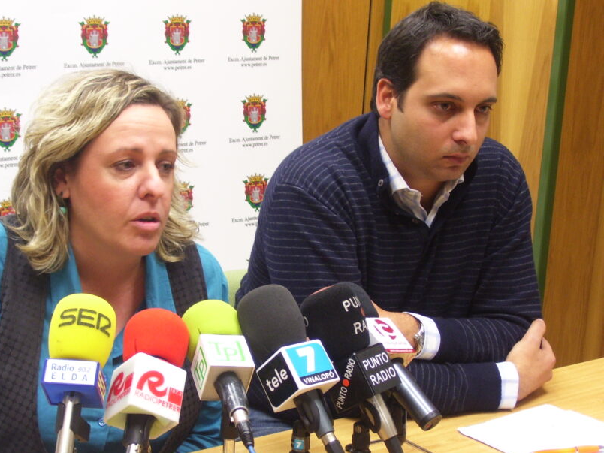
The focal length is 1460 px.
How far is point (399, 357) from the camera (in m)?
1.811
